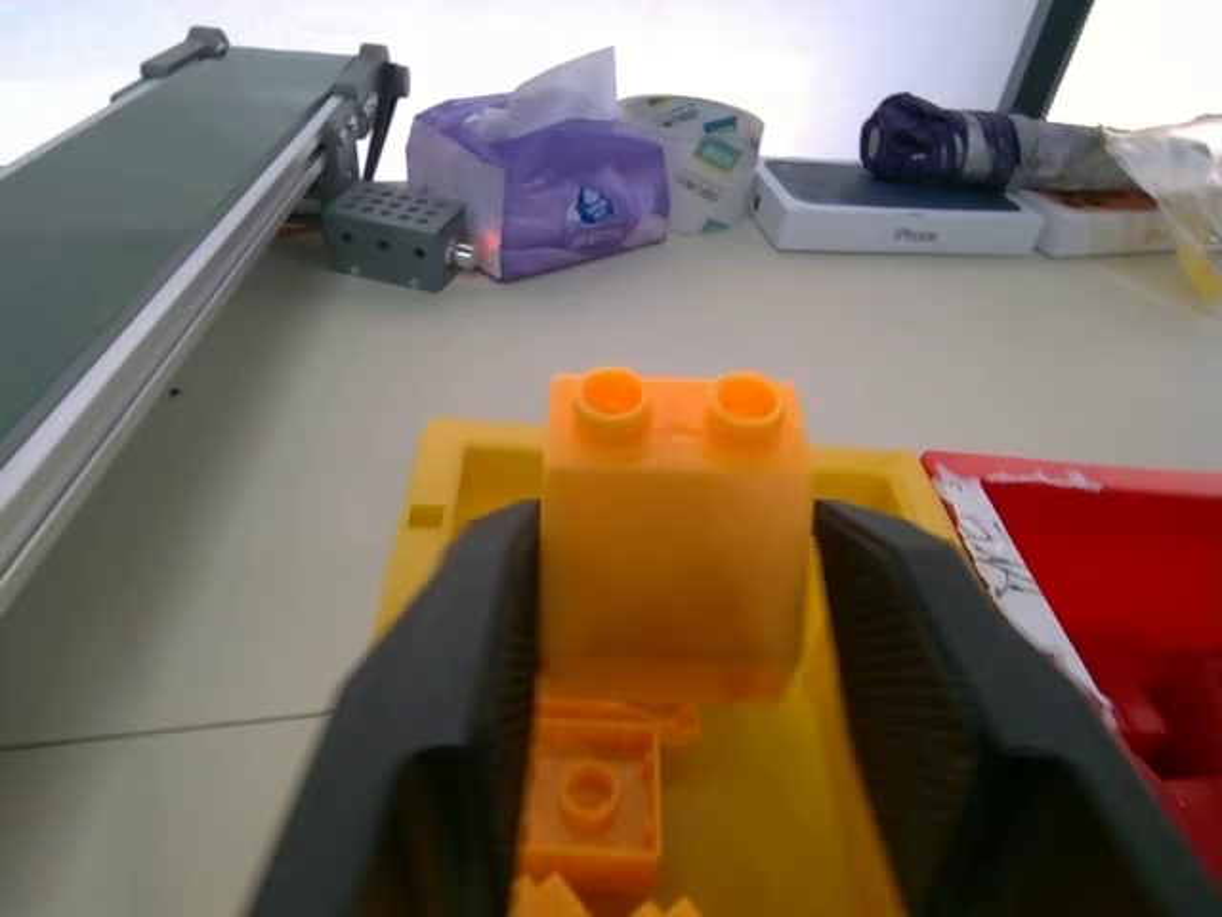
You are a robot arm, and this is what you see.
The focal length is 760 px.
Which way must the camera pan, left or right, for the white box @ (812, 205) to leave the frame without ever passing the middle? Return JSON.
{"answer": "left"}
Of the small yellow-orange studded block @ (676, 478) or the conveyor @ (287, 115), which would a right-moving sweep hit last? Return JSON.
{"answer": "the small yellow-orange studded block"}
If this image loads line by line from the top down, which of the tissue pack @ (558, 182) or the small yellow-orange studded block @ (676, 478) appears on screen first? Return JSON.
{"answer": "the tissue pack"}
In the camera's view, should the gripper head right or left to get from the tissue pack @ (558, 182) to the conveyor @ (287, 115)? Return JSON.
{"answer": "left"}
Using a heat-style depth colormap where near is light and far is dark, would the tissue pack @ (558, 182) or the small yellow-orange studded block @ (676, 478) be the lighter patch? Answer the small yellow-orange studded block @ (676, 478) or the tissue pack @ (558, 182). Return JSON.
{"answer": "the small yellow-orange studded block"}
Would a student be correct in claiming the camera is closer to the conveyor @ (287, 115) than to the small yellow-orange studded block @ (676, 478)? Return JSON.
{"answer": "no"}
